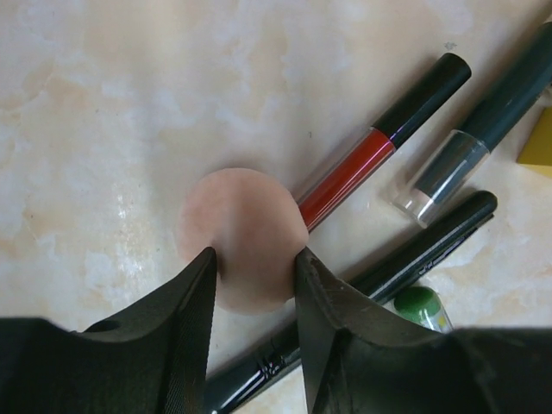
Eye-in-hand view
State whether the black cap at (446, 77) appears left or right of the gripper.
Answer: Right.
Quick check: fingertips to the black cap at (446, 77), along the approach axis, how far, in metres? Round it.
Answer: Approximately 0.04 m.
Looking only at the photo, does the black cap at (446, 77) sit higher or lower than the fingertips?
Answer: Higher.
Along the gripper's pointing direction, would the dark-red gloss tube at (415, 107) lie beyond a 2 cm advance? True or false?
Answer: True.
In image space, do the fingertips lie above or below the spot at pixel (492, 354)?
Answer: Above.
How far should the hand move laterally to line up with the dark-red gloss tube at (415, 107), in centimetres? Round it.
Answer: 6 cm to the right.
